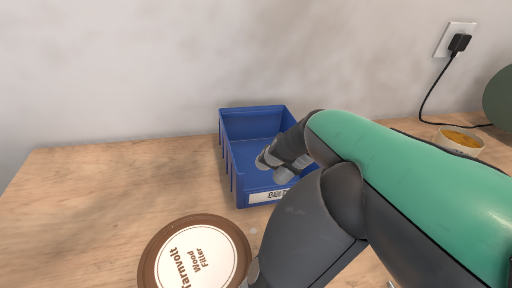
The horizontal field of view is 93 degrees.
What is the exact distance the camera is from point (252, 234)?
38.7 cm

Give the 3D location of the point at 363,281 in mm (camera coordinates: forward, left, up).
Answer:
(343, -150, -192)

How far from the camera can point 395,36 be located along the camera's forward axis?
56.9 centimetres

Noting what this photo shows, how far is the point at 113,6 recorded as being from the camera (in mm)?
400

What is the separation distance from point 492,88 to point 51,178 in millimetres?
1056

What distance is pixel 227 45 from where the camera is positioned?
483 mm

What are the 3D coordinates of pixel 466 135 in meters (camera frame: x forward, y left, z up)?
(0.627, -0.537, 0.022)

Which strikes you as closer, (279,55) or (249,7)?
(249,7)

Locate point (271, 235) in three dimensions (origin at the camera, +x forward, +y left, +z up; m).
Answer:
(0.107, -0.007, -0.040)

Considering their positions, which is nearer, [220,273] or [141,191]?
[220,273]

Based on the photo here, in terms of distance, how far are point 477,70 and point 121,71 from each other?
925 millimetres

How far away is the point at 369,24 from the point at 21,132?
74.8 centimetres

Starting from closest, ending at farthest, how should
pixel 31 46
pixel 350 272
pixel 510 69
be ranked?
pixel 350 272 → pixel 31 46 → pixel 510 69

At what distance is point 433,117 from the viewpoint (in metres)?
0.752

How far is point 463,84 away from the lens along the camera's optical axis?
2.381 ft

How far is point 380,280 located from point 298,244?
0.333 meters

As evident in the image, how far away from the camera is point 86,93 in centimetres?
46.9

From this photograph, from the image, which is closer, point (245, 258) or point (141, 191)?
point (245, 258)

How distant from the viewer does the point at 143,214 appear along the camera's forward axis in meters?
0.400

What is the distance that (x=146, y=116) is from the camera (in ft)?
1.736

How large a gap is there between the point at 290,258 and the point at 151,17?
0.460 m

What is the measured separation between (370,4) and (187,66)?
397 millimetres

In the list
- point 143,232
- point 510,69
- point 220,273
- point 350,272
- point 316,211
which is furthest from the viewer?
point 510,69
